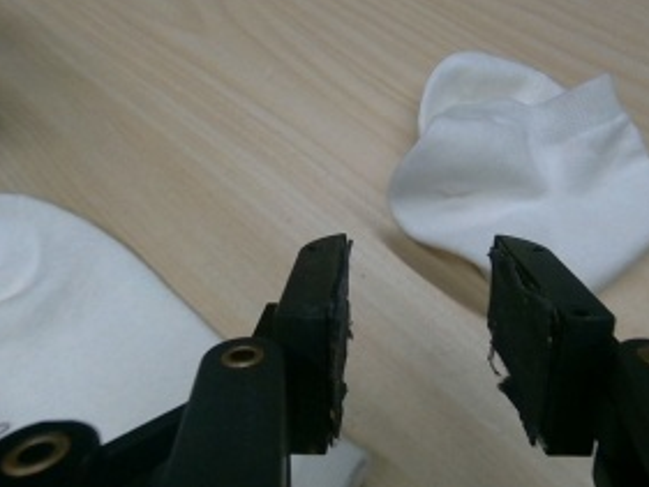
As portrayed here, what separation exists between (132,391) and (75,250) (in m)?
0.05

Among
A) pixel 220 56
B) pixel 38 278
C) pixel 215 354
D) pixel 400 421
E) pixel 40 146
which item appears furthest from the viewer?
pixel 220 56

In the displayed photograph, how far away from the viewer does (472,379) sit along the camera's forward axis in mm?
149

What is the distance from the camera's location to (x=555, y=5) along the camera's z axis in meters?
0.23

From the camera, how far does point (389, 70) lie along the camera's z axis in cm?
21.2

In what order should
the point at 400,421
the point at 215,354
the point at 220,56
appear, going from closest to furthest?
the point at 215,354
the point at 400,421
the point at 220,56

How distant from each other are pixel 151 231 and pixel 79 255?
23mm

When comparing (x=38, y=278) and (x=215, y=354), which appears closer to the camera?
(x=215, y=354)

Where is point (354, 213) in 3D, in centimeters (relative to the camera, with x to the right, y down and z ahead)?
(1.1, -1.1, 17.9)

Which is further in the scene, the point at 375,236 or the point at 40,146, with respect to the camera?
the point at 40,146

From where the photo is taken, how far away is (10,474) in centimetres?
5.5

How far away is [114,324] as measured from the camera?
0.522 feet

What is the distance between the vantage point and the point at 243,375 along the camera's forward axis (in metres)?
0.07

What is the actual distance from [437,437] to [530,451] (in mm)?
27

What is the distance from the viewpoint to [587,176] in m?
0.16

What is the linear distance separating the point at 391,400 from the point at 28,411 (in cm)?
10.3

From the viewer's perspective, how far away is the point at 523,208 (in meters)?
0.16

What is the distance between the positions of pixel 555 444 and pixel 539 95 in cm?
15.2

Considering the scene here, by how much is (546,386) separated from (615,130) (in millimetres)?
132

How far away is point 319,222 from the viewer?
178 millimetres

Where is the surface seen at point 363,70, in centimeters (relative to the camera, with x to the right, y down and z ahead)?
(1.7, -7.4, 21.2)

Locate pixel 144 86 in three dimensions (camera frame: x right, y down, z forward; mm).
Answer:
(-72, -64, 212)

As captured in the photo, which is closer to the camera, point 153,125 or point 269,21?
point 153,125
